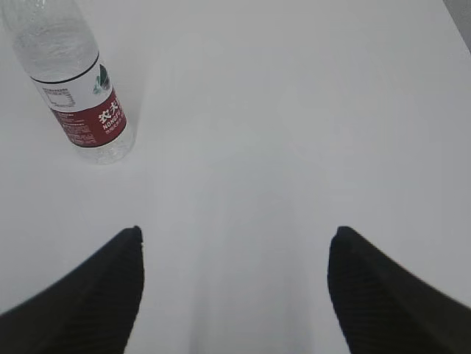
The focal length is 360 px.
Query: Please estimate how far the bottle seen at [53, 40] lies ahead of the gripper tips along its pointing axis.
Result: 19.8 centimeters
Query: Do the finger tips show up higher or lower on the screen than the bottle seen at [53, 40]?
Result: lower
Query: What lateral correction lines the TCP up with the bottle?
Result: left: 13.5 centimeters
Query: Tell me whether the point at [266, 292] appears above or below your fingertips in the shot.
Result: below
